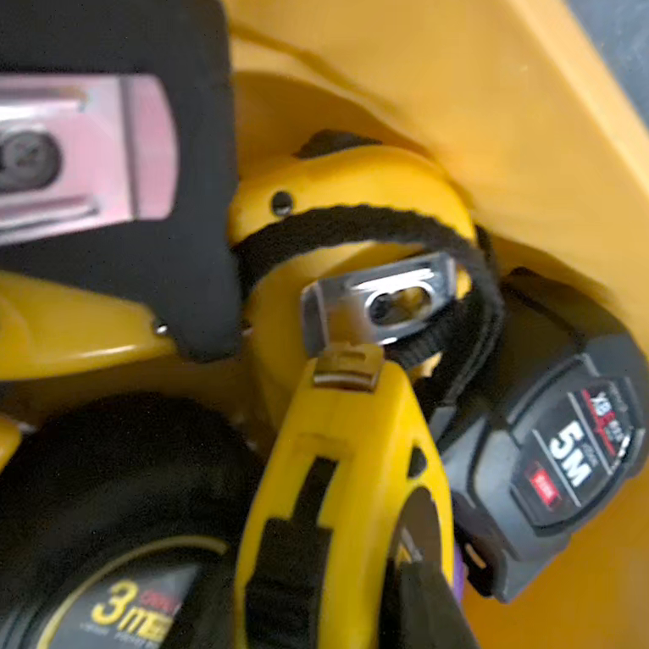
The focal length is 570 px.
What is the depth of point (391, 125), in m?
0.11
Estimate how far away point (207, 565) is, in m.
0.10
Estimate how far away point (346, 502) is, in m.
0.09
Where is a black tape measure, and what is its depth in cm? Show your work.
Location: (549, 435)
Opposite edges: (483, 594), (600, 308)
Apparent size = √((600 - 483)² + (594 - 308)²) = 309 px
Physical size ≈ 8.2 cm
Depth = focal length · physical size / apparent size = 570 · 8.2 / 309 = 15.1 cm
